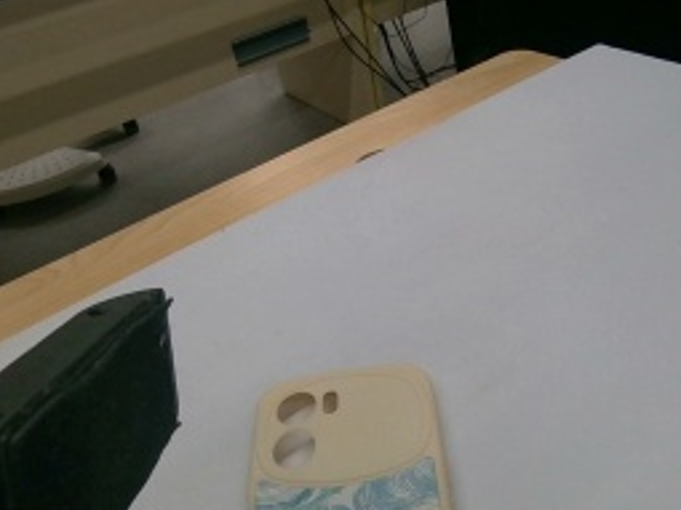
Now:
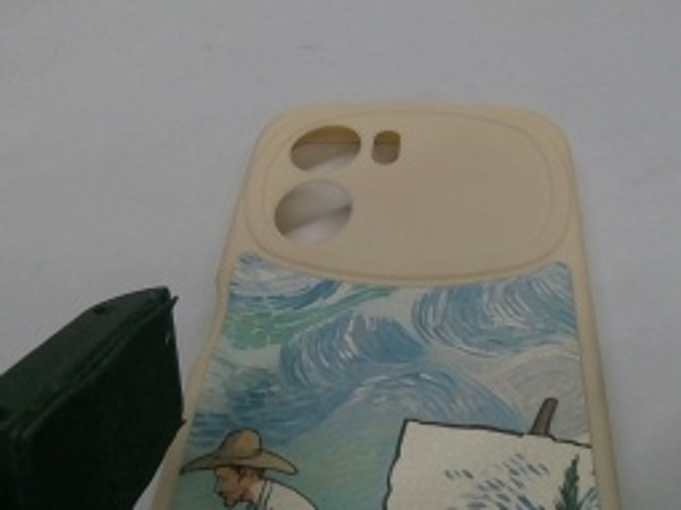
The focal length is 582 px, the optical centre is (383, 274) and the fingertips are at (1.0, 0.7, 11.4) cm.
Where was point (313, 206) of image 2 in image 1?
[294, 445]
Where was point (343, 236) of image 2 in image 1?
[312, 461]
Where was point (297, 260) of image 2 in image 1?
[289, 479]
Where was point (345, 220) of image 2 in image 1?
[312, 451]
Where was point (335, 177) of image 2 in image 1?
[303, 425]
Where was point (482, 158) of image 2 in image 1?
[382, 400]
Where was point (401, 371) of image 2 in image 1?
out of view
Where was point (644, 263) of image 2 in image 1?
[482, 443]
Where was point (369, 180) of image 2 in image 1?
[323, 424]
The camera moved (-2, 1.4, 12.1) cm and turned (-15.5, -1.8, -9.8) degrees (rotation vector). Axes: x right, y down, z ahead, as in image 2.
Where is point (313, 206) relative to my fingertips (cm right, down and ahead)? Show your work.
Same point in image 1: (294, 445)
Lens distortion: small
Without the rotation = (294, 445) rotated by (15.5, 1.8, 9.8) degrees = (302, 268)
Disparity in y = 268 − 206 = 62 px
Pixels from centre = 268 − 274 = -6 px
Depth = (focal length × move down − pixels from centre × move ahead) ÷ disparity = (582 × 1.4 − (-6) × 12.1) ÷ 62 = (814.8 − (-72.6)) ÷ 62 = 887.4 ÷ 62 = 14.3 cm
Right of the camera = (x − centre x) × depth ÷ focal length = (313 − 383) × 14.3 ÷ 582 = -1.7 cm
Down from the camera = (y − centre y) × depth ÷ focal length = (206 − 274) × 14.3 ÷ 582 = -1.7 cm
From the fingertips = (right, down, depth) − fingertips = (-1.7, -1.7, 14.3) − (1.0, 0.7, 11.4) = (-2.7, -2.4, 2.9) cm
Would the fingertips close on that exact spot? no
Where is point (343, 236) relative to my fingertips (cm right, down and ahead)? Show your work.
Same point in image 1: (312, 461)
Lens distortion: small
Without the rotation = (312, 461) rotated by (15.5, 1.8, 9.8) degrees = (317, 285)
Disparity in y = 285 − 236 = 49 px
Pixels from centre = 285 − 274 = 11 px
Depth = (focal length × move down − pixels from centre × move ahead) ÷ disparity = (582 × 1.4 − 11 × 12.1) ÷ 49 = (814.8 − 133.1) ÷ 49 = 681.7 ÷ 49 = 13.9 cm
Right of the camera = (x − centre x) × depth ÷ focal length = (343 − 383) × 13.9 ÷ 582 = -1.0 cm
Down from the camera = (y − centre y) × depth ÷ focal length = (236 − 274) × 13.9 ÷ 582 = -0.9 cm
From the fingertips = (right, down, depth) − fingertips = (-1.0, -0.9, 13.9) − (1.0, 0.7, 11.4) = (-2.0, -1.6, 2.5) cm
Would the fingertips close on that exact spot? no
